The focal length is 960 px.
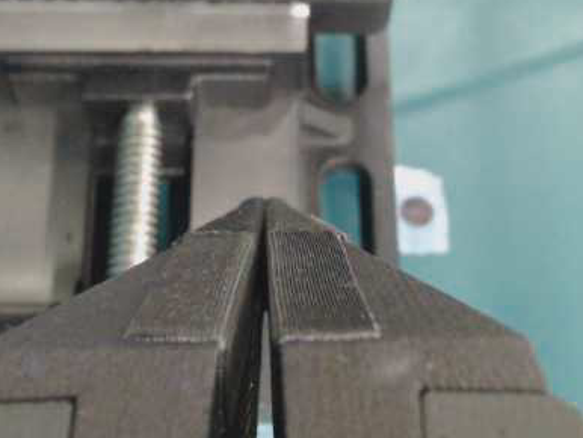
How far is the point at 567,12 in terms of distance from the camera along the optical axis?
1.161 ft

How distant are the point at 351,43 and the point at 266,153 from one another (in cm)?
7.2

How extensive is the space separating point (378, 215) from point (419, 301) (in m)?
0.216

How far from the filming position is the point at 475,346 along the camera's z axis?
86 mm

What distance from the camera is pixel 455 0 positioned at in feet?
1.162

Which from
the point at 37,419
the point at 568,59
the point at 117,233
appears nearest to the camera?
the point at 37,419

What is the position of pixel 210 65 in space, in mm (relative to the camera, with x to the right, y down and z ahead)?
(-24, -45, 283)

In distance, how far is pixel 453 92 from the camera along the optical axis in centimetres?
34.0

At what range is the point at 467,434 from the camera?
7.7cm

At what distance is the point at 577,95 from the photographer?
1.121 feet

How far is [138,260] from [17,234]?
38 mm

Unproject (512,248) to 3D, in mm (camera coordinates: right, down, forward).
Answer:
(74, 10, 320)

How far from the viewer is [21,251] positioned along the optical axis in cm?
28.2

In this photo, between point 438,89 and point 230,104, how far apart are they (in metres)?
0.083

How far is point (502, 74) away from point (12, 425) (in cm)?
29.1

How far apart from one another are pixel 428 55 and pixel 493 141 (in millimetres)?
40

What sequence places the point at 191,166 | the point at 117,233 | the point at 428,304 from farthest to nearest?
the point at 191,166
the point at 117,233
the point at 428,304

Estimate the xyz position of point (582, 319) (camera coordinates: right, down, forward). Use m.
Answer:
(0.094, 0.033, 0.312)

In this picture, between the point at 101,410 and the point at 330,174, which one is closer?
the point at 101,410

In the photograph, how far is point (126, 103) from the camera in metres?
0.288

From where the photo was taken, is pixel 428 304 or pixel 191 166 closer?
pixel 428 304

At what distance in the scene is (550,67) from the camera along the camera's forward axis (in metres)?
0.345
